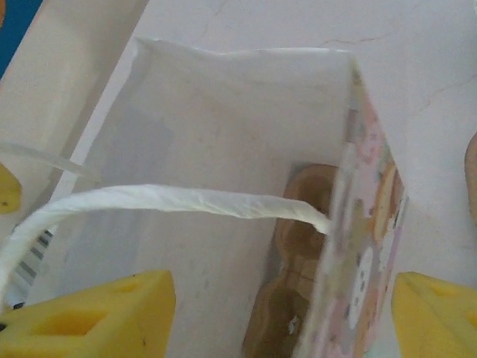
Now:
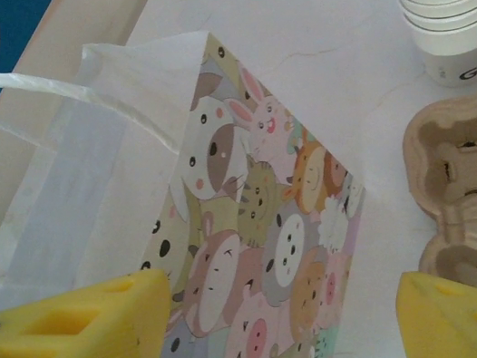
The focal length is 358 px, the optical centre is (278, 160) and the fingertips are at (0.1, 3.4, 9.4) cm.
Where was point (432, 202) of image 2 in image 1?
out of view
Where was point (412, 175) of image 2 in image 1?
[476, 196]
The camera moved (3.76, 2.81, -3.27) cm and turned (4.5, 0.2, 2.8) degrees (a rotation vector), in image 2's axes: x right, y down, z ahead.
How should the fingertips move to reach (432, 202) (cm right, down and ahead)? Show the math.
In image 1: out of view, so can't triangulate
Depth ≈ 28.4 cm
Right of the camera = (x - centre x) × depth / focal length = (432 - 278) × 28.4 / 358 = 12.2 cm
Down from the camera = (y - centre y) × depth / focal length = (202 - 160) × 28.4 / 358 = 3.3 cm
Offset = (right, down, depth) - fingertips = (12.2, 3.3, 28.4) - (0.1, 3.4, 9.4) = (12.1, -0.1, 19.0) cm
Between the fingers? no
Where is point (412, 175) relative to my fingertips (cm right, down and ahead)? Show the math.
In image 1: (476, 196)
Lens distortion: small
With the camera's turn undone = (476, 196) rotated by (-4.5, -0.2, -2.8) degrees = (479, 215)
Shift in x = 479 - 412 = 67 px
Pixels from centre = 479 - 278 = 201 px
Depth = (focal length × move right - pixels from centre × move ahead) / shift = (358 × 3.76 - 201 × (-3.27)) / 67 = (1346.08 - (-657.27)) / 67 = 2003.35 / 67 = 29.9 cm
Right of the camera = (x - centre x) × depth / focal length = (412 - 278) × 29.9 / 358 = 11.2 cm
Down from the camera = (y - centre y) × depth / focal length = (175 - 160) × 29.9 / 358 = 1.3 cm
Offset = (right, down, depth) - fingertips = (11.2, 1.3, 29.9) - (0.1, 3.4, 9.4) = (11.1, -2.1, 20.5) cm
Between the fingers? no
